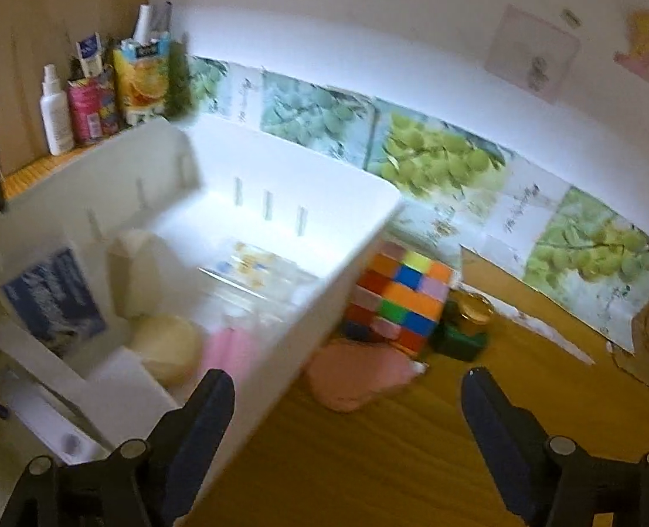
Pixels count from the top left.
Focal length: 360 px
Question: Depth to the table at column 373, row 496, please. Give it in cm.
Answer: 18.2 cm

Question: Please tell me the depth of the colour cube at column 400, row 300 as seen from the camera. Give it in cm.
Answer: 22.4 cm

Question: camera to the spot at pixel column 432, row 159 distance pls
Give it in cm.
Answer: 36.1 cm

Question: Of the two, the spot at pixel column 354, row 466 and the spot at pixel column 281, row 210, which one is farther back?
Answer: The spot at pixel column 281, row 210

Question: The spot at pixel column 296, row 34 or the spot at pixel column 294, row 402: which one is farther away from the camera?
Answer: The spot at pixel column 296, row 34

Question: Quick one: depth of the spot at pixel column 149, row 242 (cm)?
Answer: 22.8 cm

